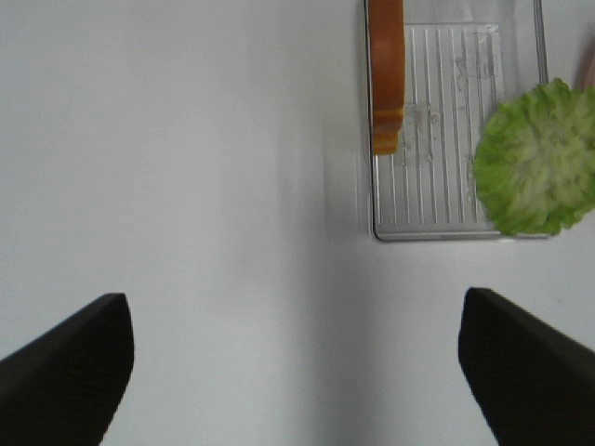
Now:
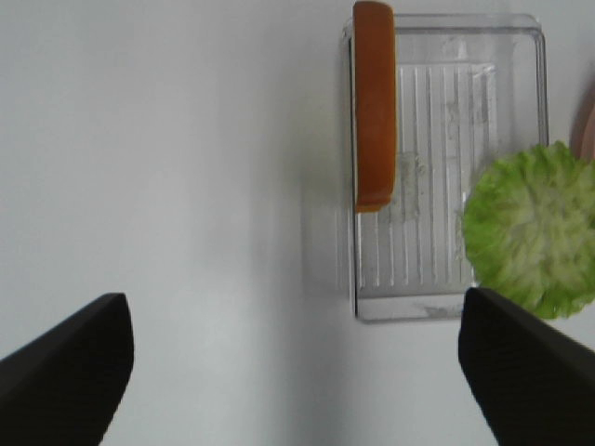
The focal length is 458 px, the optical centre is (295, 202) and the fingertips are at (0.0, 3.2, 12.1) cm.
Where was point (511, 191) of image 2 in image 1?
[517, 131]
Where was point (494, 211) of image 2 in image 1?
[501, 152]
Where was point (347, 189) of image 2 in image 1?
[365, 135]
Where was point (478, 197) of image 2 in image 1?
[487, 141]
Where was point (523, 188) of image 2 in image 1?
[527, 127]
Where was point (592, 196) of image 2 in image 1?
[589, 121]
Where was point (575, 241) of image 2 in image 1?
[575, 164]
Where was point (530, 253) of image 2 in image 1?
[536, 184]
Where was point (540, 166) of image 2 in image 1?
[541, 104]
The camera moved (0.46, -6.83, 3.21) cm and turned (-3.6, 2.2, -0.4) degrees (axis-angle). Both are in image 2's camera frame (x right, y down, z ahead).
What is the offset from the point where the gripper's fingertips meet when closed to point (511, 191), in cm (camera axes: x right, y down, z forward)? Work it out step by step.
Same point in image 1: (517, 131)
Lens distortion: small
Without the rotation = (517, 131) rotated by (3.6, -2.2, 0.4) degrees = (499, 104)
Disparity in y = 104 - 191 = -87 px
Pixels from centre = 104 - 202 = -98 px
Depth = (focal length · move down - pixels from centre · move ahead) / disparity = (458 · (-6.83) - (-98) · 3.21) / (-87) = (-3128.14 - (-314.58)) / (-87) = -2813.56 / (-87) = 32.3 cm
Right of the camera ≈ 15.1 cm
Down from the camera ≈ -0.8 cm
From the fingertips = (right, down, depth) - fingertips = (15.1, -0.8, 32.3) - (0.0, 3.2, 12.1) = (15.1, -4.0, 20.2) cm
Between the fingers? no
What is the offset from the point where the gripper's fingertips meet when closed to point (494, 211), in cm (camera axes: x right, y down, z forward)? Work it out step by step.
Same point in image 1: (501, 152)
Lens distortion: small
Without the rotation = (501, 152) rotated by (3.6, -2.2, 0.4) degrees = (482, 125)
Disparity in y = 125 - 211 = -86 px
Pixels from centre = 125 - 202 = -77 px
Depth = (focal length · move down - pixels from centre · move ahead) / disparity = (458 · (-6.83) - (-77) · 3.21) / (-86) = (-3128.14 - (-247.17)) / (-86) = -2880.97 / (-86) = 33.5 cm
Right of the camera ≈ 14.4 cm
Down from the camera ≈ 0.6 cm
From the fingertips = (right, down, depth) - fingertips = (14.4, 0.6, 33.5) - (0.0, 3.2, 12.1) = (14.4, -2.6, 21.4) cm
Between the fingers? no
